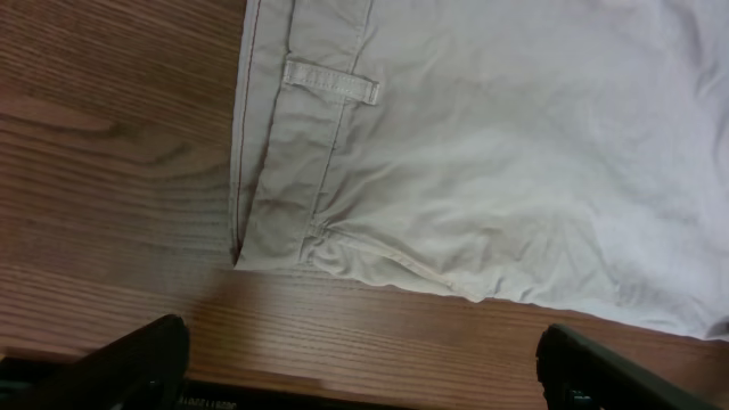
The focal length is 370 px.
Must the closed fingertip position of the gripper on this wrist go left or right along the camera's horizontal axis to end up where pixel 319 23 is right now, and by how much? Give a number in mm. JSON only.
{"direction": "left", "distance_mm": 26}

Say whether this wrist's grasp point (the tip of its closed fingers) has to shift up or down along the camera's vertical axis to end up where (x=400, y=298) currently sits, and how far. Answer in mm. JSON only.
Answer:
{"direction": "down", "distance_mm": 43}

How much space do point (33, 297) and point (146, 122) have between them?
15.9 centimetres

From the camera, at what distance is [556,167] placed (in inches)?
10.12

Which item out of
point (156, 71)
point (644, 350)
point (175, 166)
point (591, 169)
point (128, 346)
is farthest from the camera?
point (644, 350)

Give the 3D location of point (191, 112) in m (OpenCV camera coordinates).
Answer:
(-0.106, -0.057, 0.223)

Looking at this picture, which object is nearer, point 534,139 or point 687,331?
point 534,139

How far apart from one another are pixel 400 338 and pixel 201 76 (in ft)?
0.833

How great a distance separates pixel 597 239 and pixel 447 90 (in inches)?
6.81

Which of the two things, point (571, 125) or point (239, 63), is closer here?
point (239, 63)

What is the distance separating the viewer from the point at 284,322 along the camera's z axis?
0.299 metres

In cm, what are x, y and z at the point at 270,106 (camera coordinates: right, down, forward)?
(-5.8, -6.0, 22.3)

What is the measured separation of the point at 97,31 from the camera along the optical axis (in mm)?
199

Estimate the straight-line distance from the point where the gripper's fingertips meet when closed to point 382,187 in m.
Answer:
0.158

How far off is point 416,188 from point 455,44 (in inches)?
3.61

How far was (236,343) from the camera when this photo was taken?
0.987ft

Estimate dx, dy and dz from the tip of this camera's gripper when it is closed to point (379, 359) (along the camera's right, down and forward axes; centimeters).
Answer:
(1.3, 10.3, 23.5)

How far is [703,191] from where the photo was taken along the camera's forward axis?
29.0cm

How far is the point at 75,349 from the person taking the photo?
281 millimetres

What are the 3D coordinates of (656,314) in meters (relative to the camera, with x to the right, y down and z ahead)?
(0.255, 0.096, 0.322)

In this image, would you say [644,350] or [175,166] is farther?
[644,350]

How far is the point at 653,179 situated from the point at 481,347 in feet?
0.650

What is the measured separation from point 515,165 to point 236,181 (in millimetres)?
187

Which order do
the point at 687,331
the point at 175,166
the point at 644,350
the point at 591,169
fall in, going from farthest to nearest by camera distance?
the point at 644,350 → the point at 687,331 → the point at 591,169 → the point at 175,166

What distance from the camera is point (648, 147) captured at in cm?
26.4

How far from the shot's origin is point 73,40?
0.653 feet

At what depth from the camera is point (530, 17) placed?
0.219m
